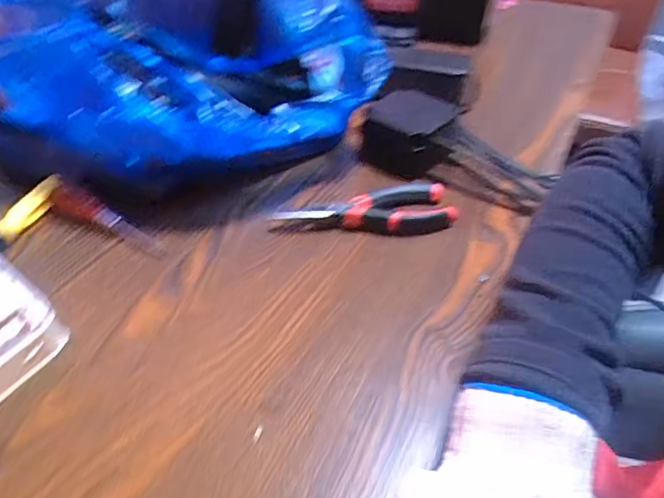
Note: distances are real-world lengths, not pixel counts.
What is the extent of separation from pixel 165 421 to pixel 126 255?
170 mm

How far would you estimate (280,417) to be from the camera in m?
0.32

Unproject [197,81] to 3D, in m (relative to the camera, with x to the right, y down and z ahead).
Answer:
(-0.118, -0.148, 0.447)

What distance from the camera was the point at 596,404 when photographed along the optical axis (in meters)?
0.22

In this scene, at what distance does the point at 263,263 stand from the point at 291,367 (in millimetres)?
104

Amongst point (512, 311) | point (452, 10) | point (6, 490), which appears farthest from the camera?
point (452, 10)

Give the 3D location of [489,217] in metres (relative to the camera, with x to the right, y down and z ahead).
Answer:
(0.142, -0.029, 0.456)

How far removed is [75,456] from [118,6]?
0.36 meters

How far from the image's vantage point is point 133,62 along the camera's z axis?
0.43 metres

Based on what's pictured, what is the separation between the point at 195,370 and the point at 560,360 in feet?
0.77

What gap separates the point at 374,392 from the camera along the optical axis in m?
0.33

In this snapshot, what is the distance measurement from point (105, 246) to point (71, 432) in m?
0.18

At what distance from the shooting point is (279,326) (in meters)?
0.38

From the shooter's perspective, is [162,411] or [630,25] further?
[630,25]

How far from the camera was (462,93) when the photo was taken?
594 millimetres

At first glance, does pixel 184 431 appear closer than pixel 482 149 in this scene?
Yes

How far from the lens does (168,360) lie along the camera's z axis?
1.158 feet

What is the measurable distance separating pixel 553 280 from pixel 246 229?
268 millimetres

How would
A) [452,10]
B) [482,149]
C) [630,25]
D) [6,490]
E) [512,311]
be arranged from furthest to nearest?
[630,25]
[452,10]
[482,149]
[6,490]
[512,311]

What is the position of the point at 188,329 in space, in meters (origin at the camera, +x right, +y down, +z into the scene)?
(-0.106, 0.060, 0.375)

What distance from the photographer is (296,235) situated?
44.4 centimetres

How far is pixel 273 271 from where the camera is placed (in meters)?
0.41

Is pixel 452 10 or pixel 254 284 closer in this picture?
pixel 254 284
